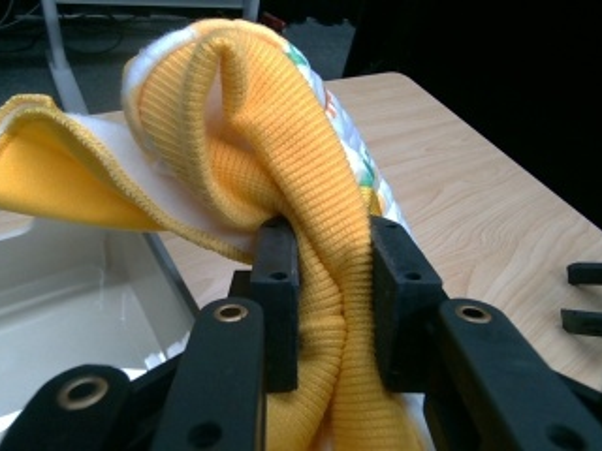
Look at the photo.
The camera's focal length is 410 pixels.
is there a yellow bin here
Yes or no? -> no
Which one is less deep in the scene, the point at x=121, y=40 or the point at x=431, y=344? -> the point at x=431, y=344
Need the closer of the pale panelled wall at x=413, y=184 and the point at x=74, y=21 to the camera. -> This photo doesn't show any pale panelled wall.
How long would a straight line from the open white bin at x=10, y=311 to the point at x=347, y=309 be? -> approx. 10.6 inches
